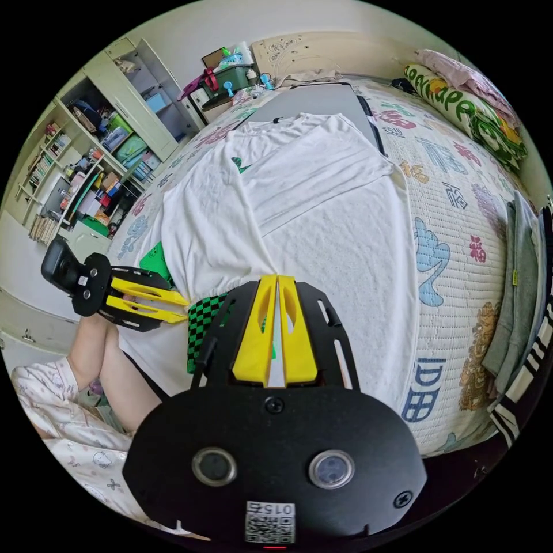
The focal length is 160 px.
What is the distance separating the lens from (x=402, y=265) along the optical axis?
0.320 m

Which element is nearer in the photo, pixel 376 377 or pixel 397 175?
pixel 376 377

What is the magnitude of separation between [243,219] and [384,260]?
1.316 feet

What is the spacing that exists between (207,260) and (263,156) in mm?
492

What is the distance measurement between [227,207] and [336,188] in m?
0.351

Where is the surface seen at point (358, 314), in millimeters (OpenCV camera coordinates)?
(172, 69, 315)

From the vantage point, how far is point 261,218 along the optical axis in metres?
0.458

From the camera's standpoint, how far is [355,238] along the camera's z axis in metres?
0.366

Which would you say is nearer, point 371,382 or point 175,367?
point 371,382

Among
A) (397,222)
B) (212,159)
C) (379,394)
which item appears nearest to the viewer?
(379,394)

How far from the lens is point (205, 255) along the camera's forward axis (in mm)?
456

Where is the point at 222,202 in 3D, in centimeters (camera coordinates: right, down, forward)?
(-19.2, -28.1, 51.8)

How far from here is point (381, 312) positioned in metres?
0.302

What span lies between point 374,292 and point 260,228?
0.339m

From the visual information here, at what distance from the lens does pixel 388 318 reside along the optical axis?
293mm

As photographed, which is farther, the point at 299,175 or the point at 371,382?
the point at 299,175

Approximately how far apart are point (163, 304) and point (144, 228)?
2.234 feet

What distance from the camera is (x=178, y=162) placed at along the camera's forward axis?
102.9 centimetres

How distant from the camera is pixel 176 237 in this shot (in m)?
0.511

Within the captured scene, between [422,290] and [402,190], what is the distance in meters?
0.326

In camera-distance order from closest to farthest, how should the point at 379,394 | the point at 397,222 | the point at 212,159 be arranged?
the point at 379,394 → the point at 397,222 → the point at 212,159

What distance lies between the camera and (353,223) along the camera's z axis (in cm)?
37.8

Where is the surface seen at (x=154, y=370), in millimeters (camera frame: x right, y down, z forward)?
(-436, 314, 431)
